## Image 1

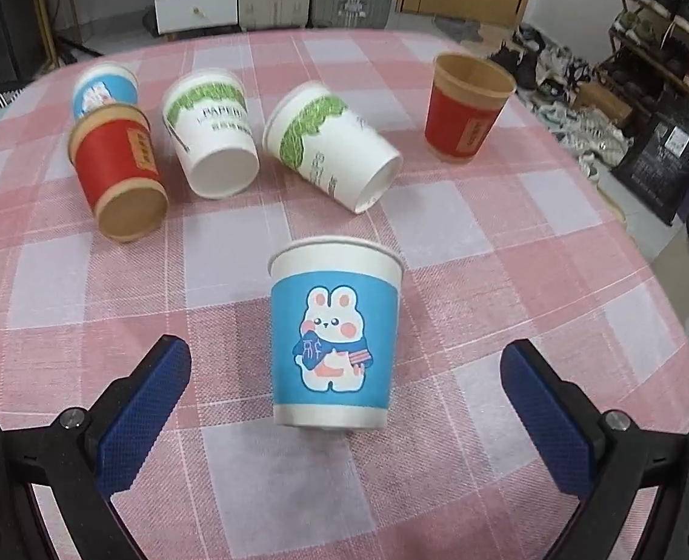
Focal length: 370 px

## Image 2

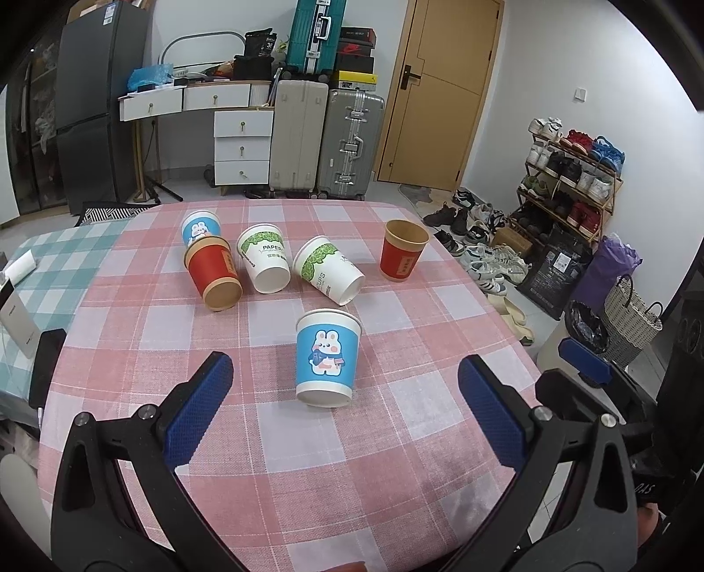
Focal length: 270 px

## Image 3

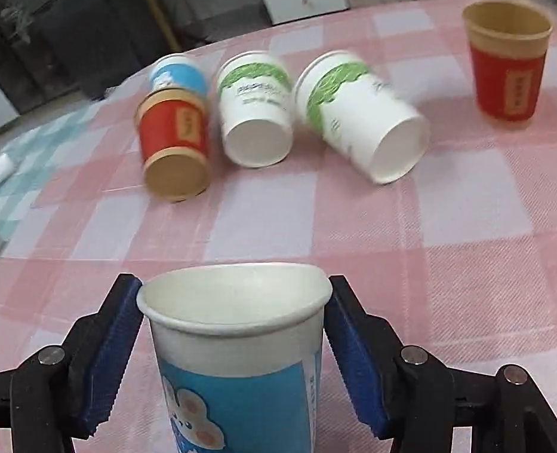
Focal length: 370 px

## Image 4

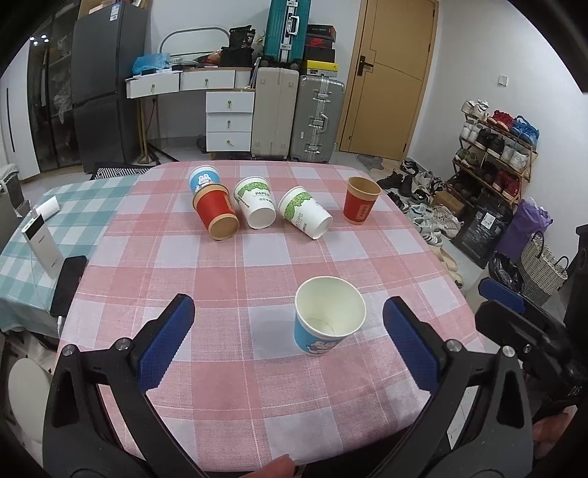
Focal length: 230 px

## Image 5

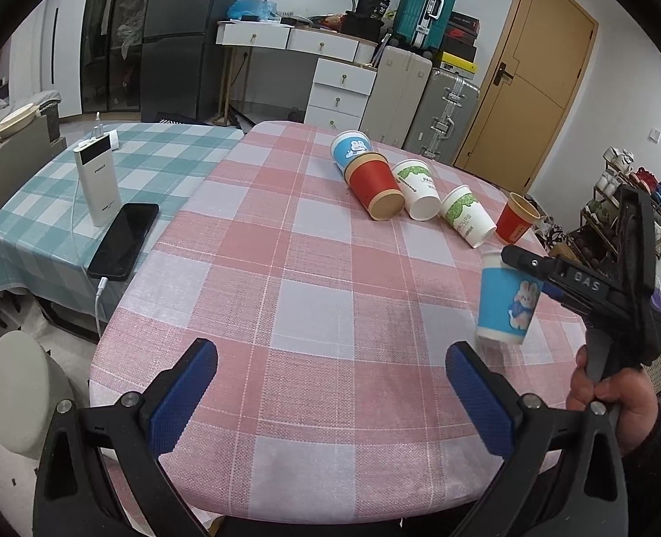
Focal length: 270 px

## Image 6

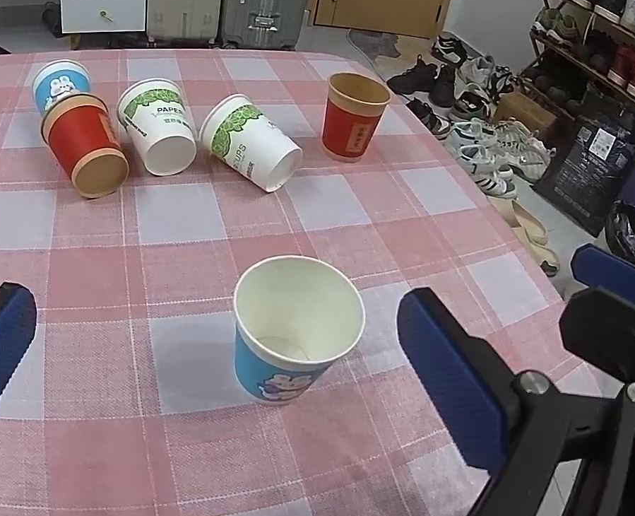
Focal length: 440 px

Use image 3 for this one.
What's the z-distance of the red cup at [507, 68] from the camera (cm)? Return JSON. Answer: {"result_cm": 19.9}
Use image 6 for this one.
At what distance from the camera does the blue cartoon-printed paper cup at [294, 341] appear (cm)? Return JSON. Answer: {"result_cm": 31.5}
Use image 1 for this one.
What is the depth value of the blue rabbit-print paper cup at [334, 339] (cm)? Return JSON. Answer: {"result_cm": 15.7}
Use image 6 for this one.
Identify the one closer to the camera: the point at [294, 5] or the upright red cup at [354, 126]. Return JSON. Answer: {"result": "upright red cup at [354, 126]"}
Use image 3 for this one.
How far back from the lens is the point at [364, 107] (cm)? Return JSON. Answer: {"result_cm": 22.0}
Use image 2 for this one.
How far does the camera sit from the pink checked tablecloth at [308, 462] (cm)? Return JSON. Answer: {"result_cm": 20.9}
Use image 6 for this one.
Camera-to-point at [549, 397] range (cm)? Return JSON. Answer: {"result_cm": 7.9}
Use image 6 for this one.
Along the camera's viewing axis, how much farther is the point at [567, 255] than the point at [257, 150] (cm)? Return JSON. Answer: {"result_cm": 88.5}
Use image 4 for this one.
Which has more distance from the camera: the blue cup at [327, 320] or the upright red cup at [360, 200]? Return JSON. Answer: {"result": "upright red cup"}
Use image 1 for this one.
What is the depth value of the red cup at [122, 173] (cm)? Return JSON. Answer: {"result_cm": 20.0}
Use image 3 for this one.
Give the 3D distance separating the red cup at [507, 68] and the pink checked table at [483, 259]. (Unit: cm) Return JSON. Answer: {"result_cm": 13.0}
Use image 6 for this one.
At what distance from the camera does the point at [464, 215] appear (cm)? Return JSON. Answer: {"result_cm": 48.1}
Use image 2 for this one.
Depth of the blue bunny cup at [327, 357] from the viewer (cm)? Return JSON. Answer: {"result_cm": 24.2}
